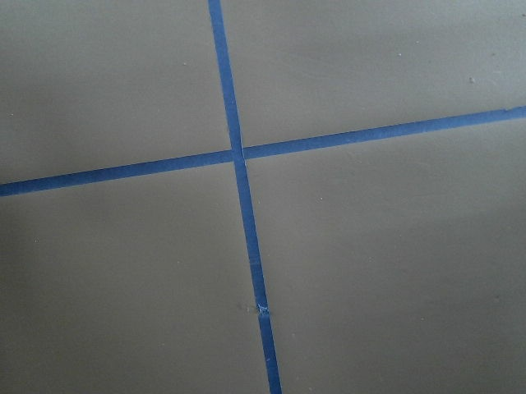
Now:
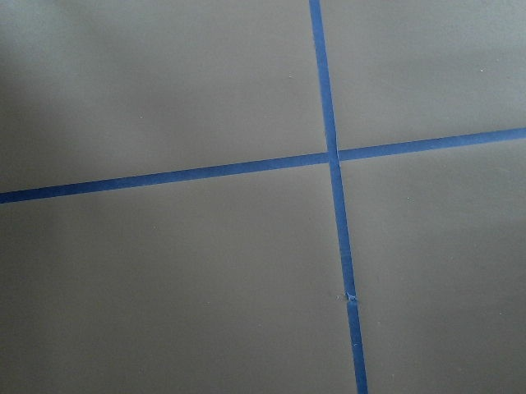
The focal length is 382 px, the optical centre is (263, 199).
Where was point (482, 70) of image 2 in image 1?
[400, 53]
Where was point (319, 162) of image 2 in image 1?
[222, 161]
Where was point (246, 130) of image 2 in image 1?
[137, 127]
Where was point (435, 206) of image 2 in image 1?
[351, 206]
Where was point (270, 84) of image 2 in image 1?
[162, 73]
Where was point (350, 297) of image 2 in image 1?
[261, 309]
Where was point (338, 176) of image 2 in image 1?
[244, 177]
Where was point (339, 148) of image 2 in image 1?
[243, 145]
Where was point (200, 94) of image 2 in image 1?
[81, 86]
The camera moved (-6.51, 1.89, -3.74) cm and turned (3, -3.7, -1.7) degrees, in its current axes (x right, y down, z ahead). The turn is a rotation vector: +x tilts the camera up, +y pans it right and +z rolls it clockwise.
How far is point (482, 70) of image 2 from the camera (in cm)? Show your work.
Same point in image 1: (400, 53)
Lens distortion: small
With the camera's turn undone = (400, 53) rotated by (-3, 3.7, 1.7) degrees = (430, 77)
Parallax in x = 430 - 482 = -52 px
Pixels from centre = 430 - 263 = 167 px
Depth = (focal length · move right - pixels from centre · move ahead) / parallax = (382 · (-6.51) - 167 · (-3.74)) / (-52) = (-2486.82 - (-624.58)) / (-52) = -1862.24 / (-52) = 35.8 cm
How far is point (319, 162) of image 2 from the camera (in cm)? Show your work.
Same point in image 1: (222, 161)
Lens distortion: small
With the camera's turn undone = (222, 161) rotated by (-3, 3.7, 1.7) degrees = (248, 180)
Parallax in x = 248 - 319 = -71 px
Pixels from centre = 248 - 263 = -15 px
Depth = (focal length · move right - pixels from centre · move ahead) / parallax = (382 · (-6.51) - (-15) · (-3.74)) / (-71) = (-2486.82 - 56.1) / (-71) = -2542.92 / (-71) = 35.8 cm
